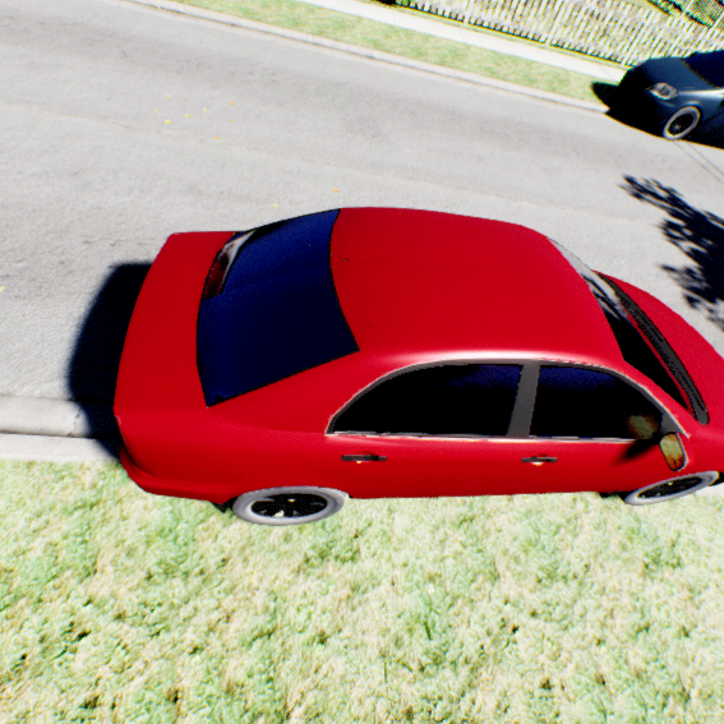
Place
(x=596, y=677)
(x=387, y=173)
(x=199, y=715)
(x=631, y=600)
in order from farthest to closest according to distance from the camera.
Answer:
(x=387, y=173) → (x=631, y=600) → (x=596, y=677) → (x=199, y=715)

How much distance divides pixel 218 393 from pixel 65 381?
2.07 meters

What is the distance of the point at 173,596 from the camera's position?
256 cm

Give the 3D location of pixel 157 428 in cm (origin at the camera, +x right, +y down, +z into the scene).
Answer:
(-99, 32, 203)

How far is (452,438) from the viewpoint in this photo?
7.54ft

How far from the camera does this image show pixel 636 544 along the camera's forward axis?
3.29m

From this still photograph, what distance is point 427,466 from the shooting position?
2.36 metres

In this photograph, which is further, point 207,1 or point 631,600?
point 207,1

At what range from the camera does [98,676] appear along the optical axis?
2.30m

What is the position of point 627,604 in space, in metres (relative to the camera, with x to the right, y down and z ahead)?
(1.98, 1.80, 3.01)

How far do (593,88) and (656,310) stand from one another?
941 centimetres

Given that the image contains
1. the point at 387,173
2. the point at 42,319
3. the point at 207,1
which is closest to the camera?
the point at 42,319

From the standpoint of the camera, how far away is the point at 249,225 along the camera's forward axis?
15.7 feet

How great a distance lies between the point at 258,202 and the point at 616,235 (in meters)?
5.36

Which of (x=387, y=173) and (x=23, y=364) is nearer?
(x=23, y=364)

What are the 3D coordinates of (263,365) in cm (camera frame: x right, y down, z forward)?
(-49, 2, 208)

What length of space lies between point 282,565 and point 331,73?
8.39m

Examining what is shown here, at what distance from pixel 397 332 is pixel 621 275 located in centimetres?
510

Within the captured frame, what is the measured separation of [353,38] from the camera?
860 centimetres

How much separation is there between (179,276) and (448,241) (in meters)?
1.71

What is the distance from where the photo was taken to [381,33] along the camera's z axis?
359 inches

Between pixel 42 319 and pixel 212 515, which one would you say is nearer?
pixel 212 515

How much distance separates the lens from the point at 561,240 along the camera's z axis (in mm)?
5845
